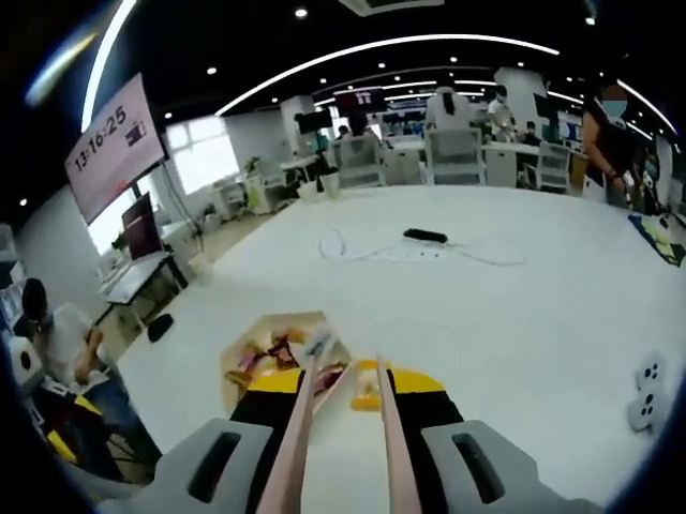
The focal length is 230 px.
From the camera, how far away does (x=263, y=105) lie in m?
4.763

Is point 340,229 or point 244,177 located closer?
point 340,229

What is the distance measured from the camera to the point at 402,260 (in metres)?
0.491

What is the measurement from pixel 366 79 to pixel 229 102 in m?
3.519

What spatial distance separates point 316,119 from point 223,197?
7.906ft

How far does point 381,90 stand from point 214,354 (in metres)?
3.008

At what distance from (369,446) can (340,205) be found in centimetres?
85.0

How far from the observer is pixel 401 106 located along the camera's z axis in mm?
4792

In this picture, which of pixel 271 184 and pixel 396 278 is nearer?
pixel 396 278

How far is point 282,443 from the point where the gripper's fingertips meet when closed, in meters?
0.085

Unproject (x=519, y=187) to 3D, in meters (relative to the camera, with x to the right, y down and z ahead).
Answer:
(2.164, -0.981, 2.119)

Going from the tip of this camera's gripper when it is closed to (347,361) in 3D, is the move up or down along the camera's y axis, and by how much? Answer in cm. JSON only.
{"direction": "down", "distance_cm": 6.7}

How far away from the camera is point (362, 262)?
518 millimetres

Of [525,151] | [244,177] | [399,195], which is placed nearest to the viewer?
[399,195]

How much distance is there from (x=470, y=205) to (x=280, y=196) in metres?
3.692

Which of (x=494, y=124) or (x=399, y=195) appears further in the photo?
(x=494, y=124)

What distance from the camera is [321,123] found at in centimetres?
333.4

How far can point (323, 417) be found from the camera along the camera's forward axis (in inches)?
9.48

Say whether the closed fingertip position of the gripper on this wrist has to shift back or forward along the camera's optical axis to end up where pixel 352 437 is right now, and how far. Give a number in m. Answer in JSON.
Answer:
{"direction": "forward", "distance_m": 0.084}

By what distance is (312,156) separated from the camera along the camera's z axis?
12.649 feet

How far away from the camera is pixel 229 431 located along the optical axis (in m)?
0.048

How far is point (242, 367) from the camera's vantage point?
298 millimetres

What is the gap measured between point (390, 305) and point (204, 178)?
528.6 centimetres

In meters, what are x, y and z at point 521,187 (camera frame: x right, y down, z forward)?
(2.177, -0.975, 2.089)

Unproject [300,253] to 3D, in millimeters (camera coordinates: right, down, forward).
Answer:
(-128, -36, 626)

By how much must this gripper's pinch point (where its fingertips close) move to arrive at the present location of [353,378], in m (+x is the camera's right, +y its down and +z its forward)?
(-0.002, 0.098, 0.155)

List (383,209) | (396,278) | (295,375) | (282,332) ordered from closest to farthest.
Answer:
(295,375), (282,332), (396,278), (383,209)
